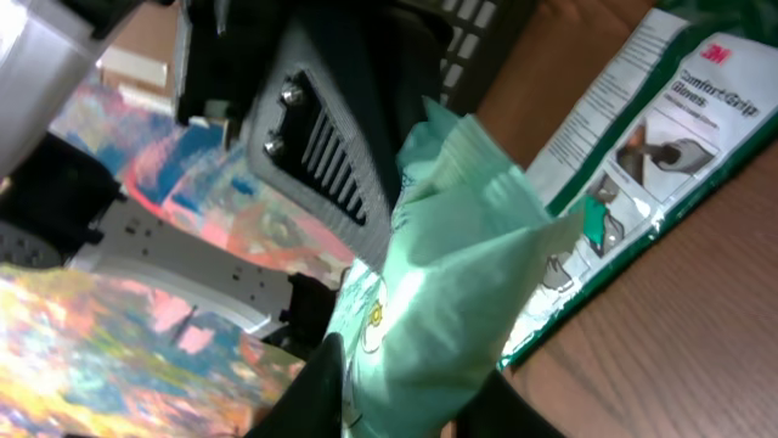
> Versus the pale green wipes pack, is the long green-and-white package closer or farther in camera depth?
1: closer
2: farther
2
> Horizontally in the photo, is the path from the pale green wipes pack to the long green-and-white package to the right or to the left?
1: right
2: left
1
